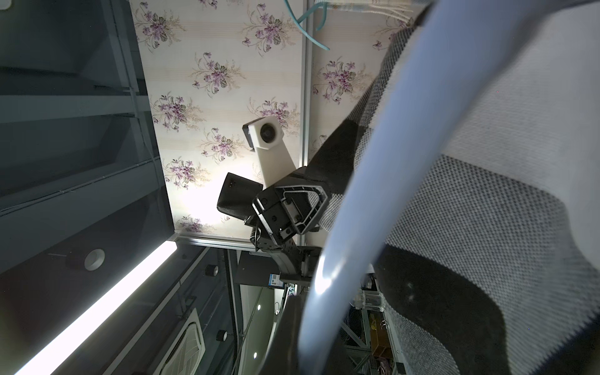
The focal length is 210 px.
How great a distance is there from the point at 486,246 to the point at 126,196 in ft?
9.08

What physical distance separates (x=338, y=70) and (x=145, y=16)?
0.62m

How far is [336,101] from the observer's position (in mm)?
667

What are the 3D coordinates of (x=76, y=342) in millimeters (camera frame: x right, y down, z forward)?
(-523, 338, 487)

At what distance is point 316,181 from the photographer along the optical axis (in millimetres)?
201

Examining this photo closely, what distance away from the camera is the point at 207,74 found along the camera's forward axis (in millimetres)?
688

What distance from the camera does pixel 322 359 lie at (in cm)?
6.5

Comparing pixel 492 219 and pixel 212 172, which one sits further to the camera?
pixel 212 172

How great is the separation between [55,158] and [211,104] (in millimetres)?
2236

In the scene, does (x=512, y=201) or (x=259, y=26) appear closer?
(x=512, y=201)

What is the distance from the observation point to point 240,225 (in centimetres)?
85.6

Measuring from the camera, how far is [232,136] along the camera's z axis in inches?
29.30

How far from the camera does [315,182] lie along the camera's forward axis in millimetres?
201

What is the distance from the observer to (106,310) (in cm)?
56.1

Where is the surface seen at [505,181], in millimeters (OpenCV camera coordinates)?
(71, -2, 74)

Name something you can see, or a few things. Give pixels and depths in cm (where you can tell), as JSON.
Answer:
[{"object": "hanger", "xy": [373, 195]}, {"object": "scarf", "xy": [487, 211], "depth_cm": 7.7}]

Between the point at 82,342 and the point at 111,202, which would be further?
the point at 111,202

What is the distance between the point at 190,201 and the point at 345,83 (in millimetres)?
709
